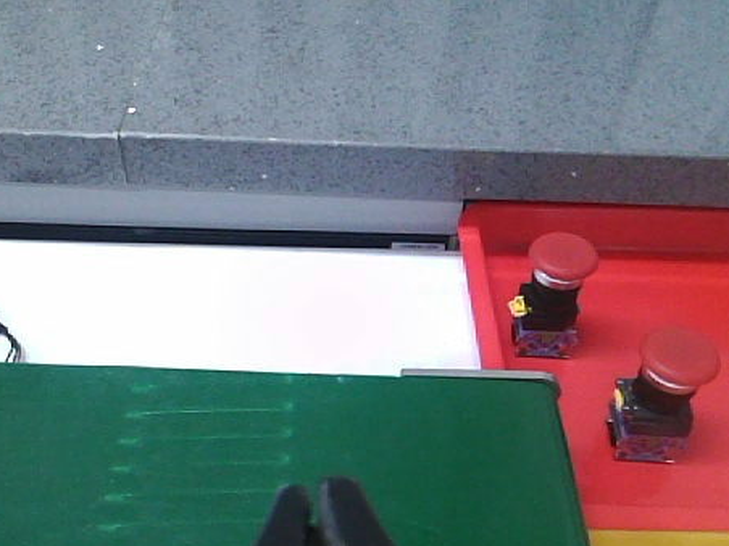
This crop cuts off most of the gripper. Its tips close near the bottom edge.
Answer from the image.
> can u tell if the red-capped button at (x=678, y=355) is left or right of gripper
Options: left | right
right
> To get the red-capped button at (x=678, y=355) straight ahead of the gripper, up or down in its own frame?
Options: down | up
down
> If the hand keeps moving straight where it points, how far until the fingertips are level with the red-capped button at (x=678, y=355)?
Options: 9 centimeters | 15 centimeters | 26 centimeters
26 centimeters
